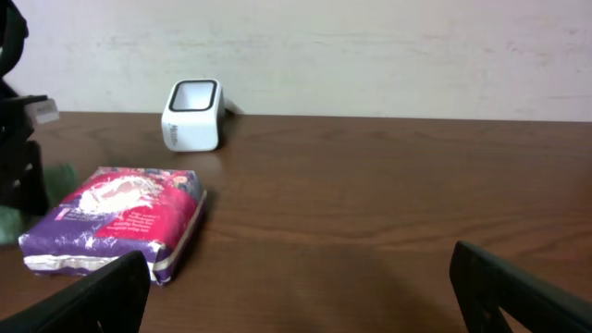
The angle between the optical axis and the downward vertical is 57 deg.
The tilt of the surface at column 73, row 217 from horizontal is 6 deg.
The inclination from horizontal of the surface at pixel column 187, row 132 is 89 deg.
